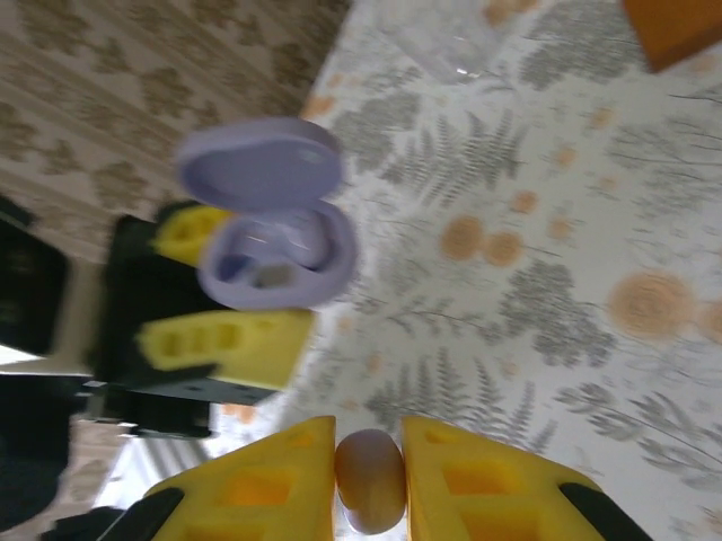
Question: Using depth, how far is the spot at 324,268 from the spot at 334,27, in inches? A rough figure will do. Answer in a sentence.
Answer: In the real scene, the spot at 324,268 and the spot at 334,27 are separated by 28 inches, point to point.

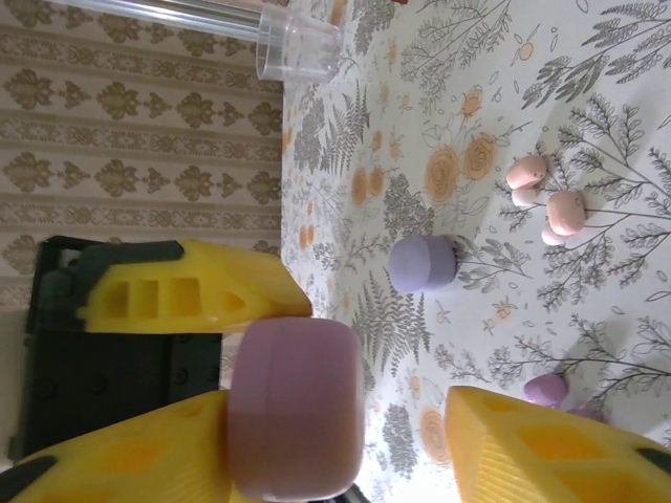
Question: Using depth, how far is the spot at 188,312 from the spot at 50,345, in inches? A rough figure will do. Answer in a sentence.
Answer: In the real scene, the spot at 188,312 and the spot at 50,345 are separated by 2 inches, point to point.

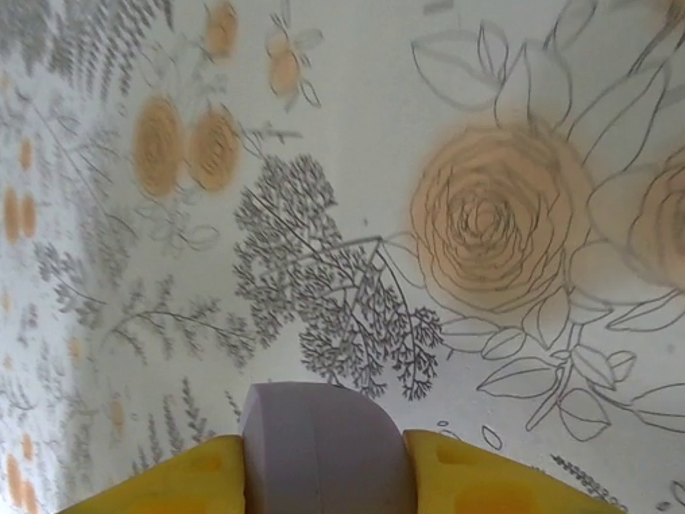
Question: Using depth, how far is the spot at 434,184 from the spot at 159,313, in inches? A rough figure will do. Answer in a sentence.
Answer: In the real scene, the spot at 434,184 and the spot at 159,313 are separated by 5 inches, point to point.

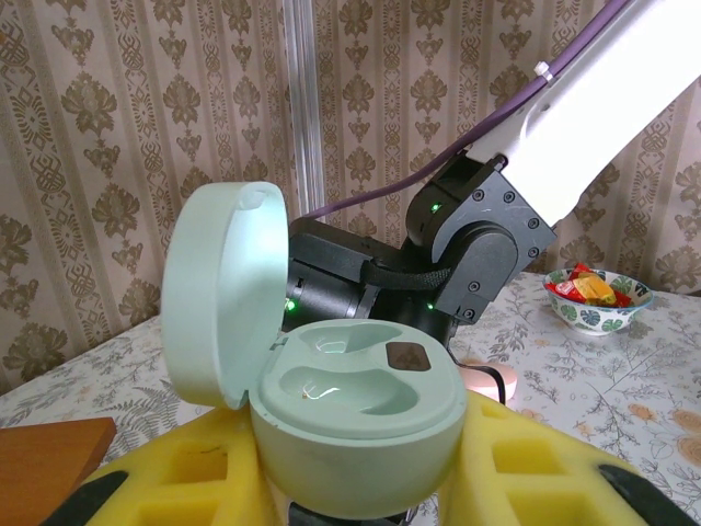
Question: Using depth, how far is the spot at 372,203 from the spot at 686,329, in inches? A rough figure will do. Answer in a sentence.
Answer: In the real scene, the spot at 372,203 and the spot at 686,329 are separated by 22 inches, point to point.

